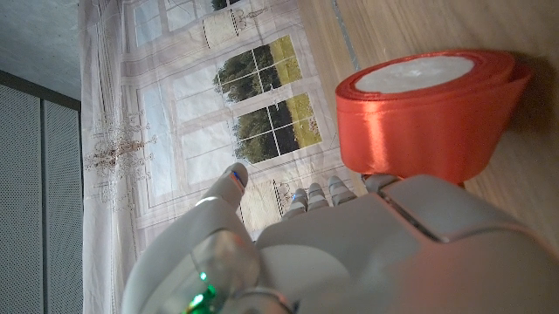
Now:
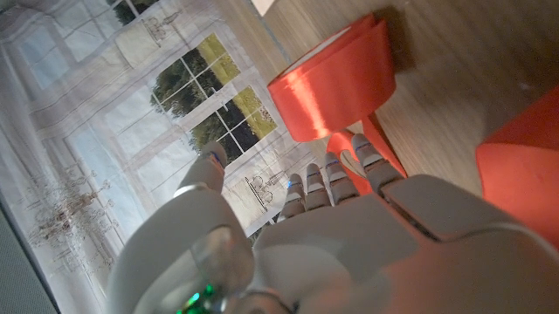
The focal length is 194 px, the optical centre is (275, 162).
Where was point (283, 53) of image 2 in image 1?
[354, 61]
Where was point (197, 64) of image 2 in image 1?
[265, 59]
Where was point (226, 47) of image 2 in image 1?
[296, 51]
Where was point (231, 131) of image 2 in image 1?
[275, 130]
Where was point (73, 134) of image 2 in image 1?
[145, 88]
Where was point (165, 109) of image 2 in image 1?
[223, 91]
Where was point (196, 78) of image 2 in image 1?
[259, 71]
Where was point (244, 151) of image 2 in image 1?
[280, 153]
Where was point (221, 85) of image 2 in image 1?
[280, 84]
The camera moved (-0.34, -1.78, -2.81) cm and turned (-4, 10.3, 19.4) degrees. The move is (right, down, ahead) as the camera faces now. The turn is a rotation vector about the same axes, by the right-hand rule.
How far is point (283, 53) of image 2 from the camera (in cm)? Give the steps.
Match in image 1: (354, 61)
Lens distortion: small, but non-square pixels can throw off triangulation
Depth ≈ 32.8 cm
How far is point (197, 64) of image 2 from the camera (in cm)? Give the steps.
Match in image 1: (265, 59)
Lens distortion: small, but non-square pixels can throw off triangulation
Depth ≈ 60.0 cm
